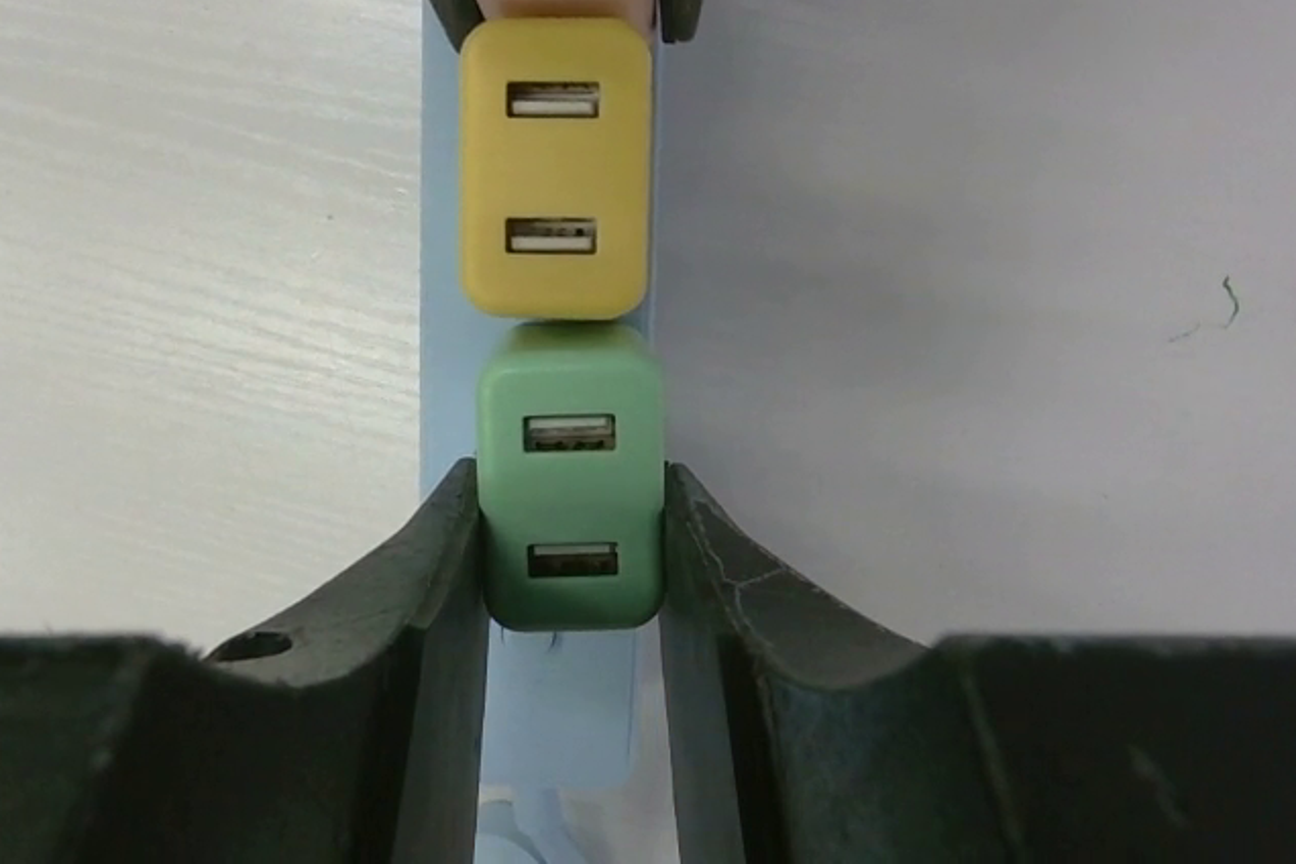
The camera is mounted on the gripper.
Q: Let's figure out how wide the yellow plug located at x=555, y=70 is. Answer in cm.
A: Somewhere near 2.5 cm.
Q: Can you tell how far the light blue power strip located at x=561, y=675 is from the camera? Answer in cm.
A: 16.2 cm from the camera.
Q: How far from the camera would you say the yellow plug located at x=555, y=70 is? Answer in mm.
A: 114 mm, roughly.
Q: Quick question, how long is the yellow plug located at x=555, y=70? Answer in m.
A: It's about 0.039 m long.
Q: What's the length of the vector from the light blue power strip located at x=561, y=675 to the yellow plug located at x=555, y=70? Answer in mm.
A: My estimate is 106 mm.
